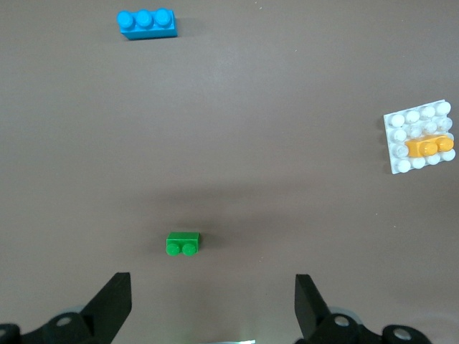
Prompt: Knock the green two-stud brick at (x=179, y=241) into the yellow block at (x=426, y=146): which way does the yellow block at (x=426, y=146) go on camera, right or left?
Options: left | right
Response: right

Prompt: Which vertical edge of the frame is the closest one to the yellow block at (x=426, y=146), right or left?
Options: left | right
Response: right

